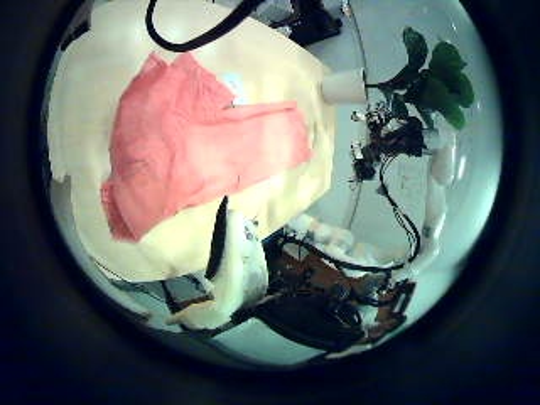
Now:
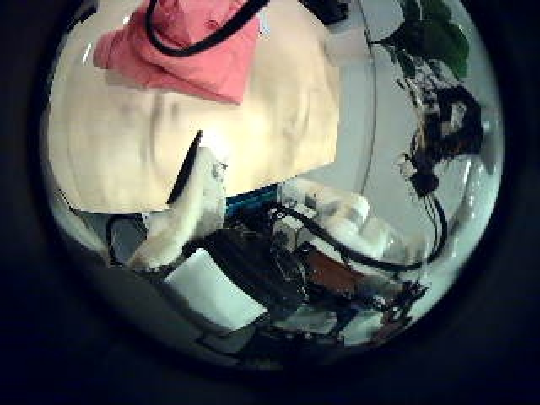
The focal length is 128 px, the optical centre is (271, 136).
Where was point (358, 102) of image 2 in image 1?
[352, 121]
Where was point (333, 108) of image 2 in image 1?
[329, 144]
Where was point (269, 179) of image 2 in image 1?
[280, 223]
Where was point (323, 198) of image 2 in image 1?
[319, 231]
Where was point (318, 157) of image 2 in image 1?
[316, 190]
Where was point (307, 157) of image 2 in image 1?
[308, 195]
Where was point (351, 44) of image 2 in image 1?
[349, 88]
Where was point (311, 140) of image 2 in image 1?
[311, 182]
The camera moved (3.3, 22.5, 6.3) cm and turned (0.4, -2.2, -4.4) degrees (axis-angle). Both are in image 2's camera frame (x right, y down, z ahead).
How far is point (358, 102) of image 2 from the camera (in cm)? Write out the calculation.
In image 1: (352, 121)
Lens distortion: too large to triangulate
Depth ~ 93.7 cm
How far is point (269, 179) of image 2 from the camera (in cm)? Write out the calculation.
In image 1: (280, 223)
Lens distortion: too large to triangulate
Depth ~ 39.5 cm
